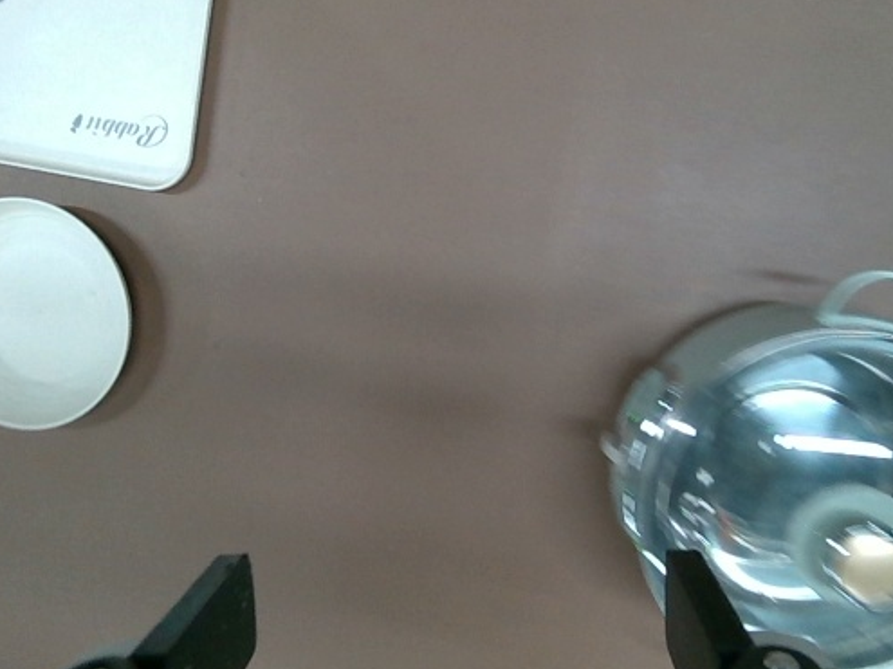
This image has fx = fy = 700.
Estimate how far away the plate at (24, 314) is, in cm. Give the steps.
Actual size ≈ 20.0 cm
Edges: (28, 199), (28, 430)
Size in the image = 430 − 199 = 231 px
Depth = focal length × actual size ÷ size in the image = 700 × 20.0 ÷ 231 = 60.6 cm
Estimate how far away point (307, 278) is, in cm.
58.0
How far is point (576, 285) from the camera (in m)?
0.55
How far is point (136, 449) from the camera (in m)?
0.61
